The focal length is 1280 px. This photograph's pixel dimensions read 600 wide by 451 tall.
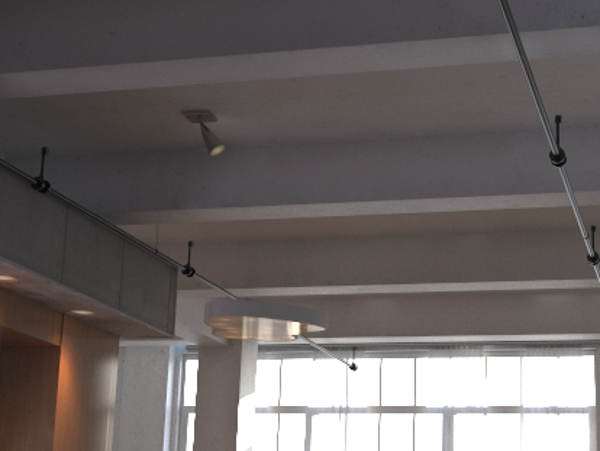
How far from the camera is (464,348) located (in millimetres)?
17832

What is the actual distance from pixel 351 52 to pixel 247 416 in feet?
31.3

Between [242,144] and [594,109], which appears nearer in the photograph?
[594,109]

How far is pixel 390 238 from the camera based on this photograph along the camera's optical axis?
41.5 ft

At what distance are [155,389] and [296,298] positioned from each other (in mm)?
3935

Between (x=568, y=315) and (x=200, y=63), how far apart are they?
28.5ft

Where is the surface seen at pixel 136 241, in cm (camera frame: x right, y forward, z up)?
(-134, 1057, -13)

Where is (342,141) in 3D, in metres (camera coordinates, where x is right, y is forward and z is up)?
(0.33, 9.93, 0.65)

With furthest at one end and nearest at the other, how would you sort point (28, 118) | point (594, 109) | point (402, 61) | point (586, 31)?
1. point (28, 118)
2. point (594, 109)
3. point (402, 61)
4. point (586, 31)

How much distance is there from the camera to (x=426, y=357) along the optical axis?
59.3 feet

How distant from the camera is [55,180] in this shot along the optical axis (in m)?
10.6

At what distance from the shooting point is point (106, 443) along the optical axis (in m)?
11.2

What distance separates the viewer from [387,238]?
12673 millimetres

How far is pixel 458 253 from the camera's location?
12418mm

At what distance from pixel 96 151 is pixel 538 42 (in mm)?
4738

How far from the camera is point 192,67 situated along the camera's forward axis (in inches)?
285

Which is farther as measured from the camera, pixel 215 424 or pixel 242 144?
pixel 215 424

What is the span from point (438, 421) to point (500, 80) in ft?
32.2

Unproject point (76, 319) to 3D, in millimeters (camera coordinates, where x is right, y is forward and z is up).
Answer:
(-1870, 10748, -789)

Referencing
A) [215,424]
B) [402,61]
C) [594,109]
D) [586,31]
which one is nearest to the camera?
[586,31]

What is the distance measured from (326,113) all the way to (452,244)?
3.50 m

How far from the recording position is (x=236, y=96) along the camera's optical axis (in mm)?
9092

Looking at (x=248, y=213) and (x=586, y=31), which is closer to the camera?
(x=586, y=31)
